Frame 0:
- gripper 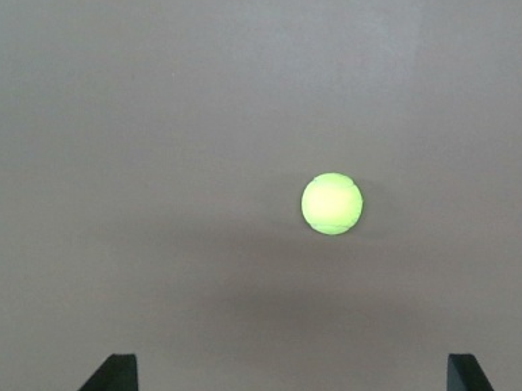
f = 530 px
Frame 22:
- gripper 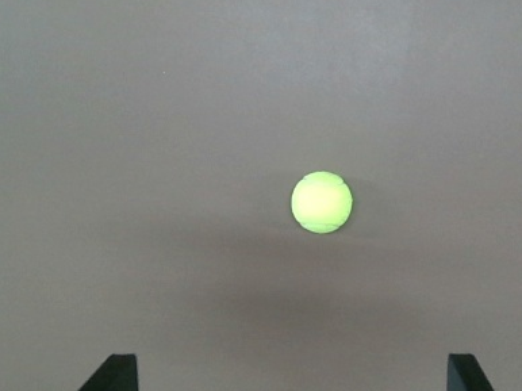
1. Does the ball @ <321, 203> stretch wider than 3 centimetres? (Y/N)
Y
